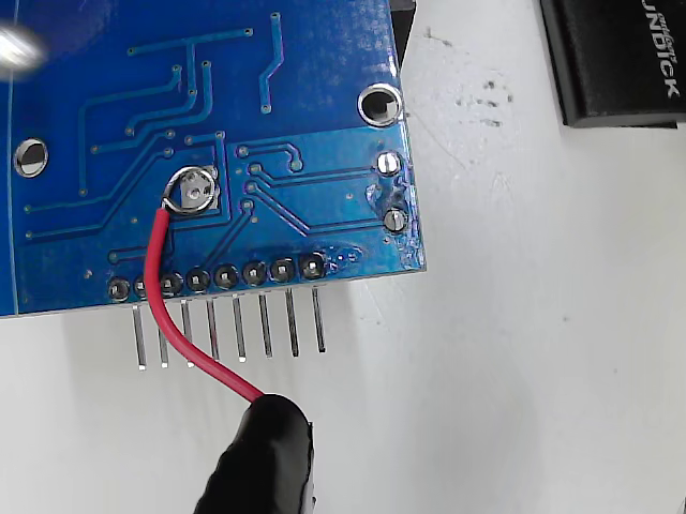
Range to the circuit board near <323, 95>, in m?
0.136 m
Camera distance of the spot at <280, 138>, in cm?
13.5 cm
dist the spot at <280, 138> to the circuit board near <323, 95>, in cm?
1.2 cm
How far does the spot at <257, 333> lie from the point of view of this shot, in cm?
21.0 cm
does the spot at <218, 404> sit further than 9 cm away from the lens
yes
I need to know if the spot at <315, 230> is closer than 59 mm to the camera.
no
